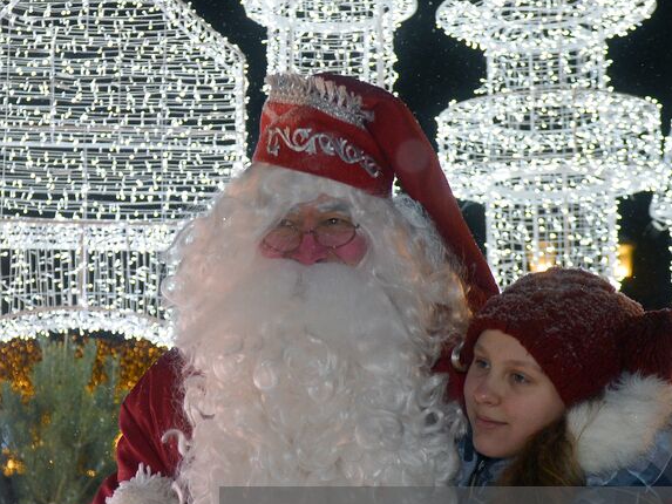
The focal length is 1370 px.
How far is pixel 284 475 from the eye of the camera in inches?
115

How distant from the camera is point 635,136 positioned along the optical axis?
32.9 ft

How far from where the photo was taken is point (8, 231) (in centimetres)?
989

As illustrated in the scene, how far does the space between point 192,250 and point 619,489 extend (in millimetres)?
1200

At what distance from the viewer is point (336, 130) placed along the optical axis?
321 cm

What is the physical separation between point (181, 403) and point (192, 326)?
18 centimetres

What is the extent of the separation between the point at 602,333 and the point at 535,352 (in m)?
0.14

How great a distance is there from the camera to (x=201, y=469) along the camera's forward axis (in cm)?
294

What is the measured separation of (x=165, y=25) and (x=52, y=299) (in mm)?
2289

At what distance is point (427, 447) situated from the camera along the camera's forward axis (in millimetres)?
2953

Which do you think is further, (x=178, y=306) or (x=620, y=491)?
(x=178, y=306)

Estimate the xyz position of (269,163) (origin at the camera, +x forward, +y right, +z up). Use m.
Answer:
(3.27, -0.16, 0.21)

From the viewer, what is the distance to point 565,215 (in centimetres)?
985

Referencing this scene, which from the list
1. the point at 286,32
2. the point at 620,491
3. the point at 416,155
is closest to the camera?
the point at 620,491

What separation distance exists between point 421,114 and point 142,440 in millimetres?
19412

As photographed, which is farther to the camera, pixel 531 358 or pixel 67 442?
pixel 67 442

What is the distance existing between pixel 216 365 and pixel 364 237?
450 mm

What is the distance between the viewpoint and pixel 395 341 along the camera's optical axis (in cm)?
308

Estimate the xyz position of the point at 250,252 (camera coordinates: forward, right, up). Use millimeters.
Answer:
(3188, -200, -1)

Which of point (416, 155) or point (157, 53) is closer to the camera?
point (416, 155)

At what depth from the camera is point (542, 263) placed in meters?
9.70

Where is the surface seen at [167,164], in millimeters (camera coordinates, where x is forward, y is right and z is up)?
(10332, -1284, 664)

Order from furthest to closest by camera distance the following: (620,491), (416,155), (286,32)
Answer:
1. (286,32)
2. (416,155)
3. (620,491)
